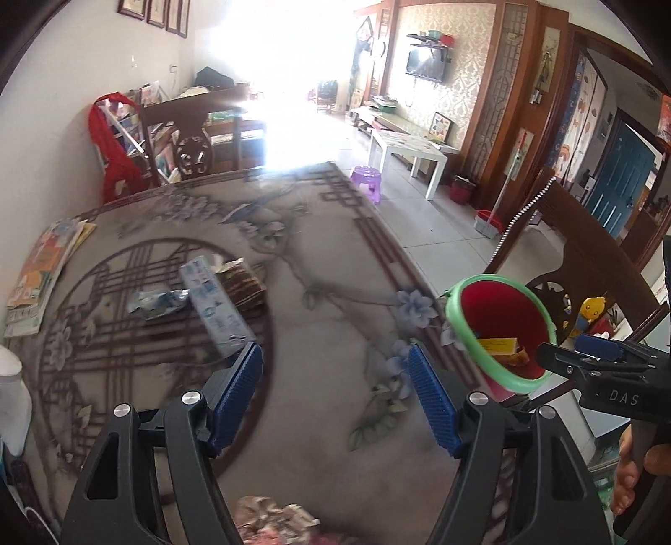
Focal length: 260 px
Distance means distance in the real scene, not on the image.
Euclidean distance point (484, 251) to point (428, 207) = 60.5 centimeters
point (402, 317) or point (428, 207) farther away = point (428, 207)
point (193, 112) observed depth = 67.3 centimeters
